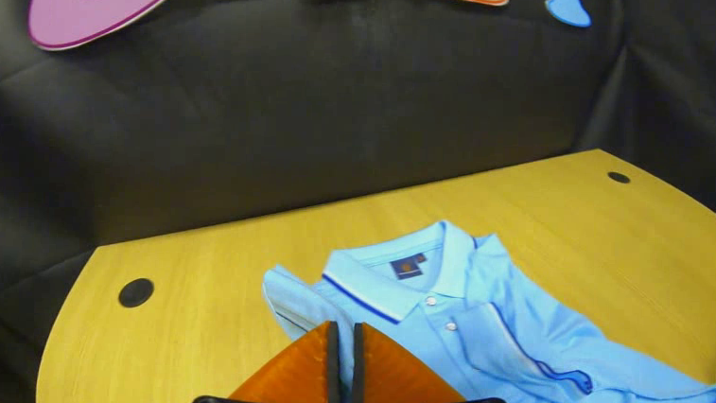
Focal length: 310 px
pixel (246, 50) z-depth ... 28.2 centimeters.
range pixel (242, 356) to pixel (380, 176) ... 32.0 centimeters.
d_depth(pixel (425, 203), pixel (113, 293)) ... 16.3 centimeters.
depth reading for pixel (380, 176) ... 43.5 centimeters.
pixel (132, 167) or pixel (242, 356) in front ... Pixel (242, 356).
pixel (168, 398) depth (from camera) ... 16.1 centimeters.
